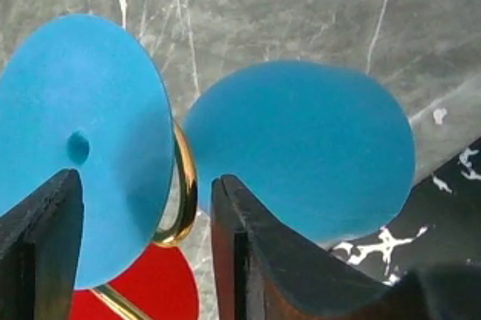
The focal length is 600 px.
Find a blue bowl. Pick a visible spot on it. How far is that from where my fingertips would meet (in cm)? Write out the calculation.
Where the fingertips would meet: at (156, 175), depth ≈ 14.9 cm
Blue bowl: at (304, 150), depth ≈ 21.2 cm
Forward = object depth − fingertip depth = 21.2 − 14.9 = 6.3 cm
Right of the fingertips ≈ 5.0 cm
Down from the fingertips ≈ -0.2 cm
Total distance = √(forward² + right² + down²) = √(6.3² + 5.0² + (-0.2)²) = 8.0 cm
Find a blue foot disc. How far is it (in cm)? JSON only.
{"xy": [78, 146], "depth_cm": 17.1}
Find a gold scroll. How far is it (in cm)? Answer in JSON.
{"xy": [186, 190], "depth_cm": 15.5}
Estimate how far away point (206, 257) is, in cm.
47.8
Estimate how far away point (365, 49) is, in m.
0.40
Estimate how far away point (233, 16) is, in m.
0.46
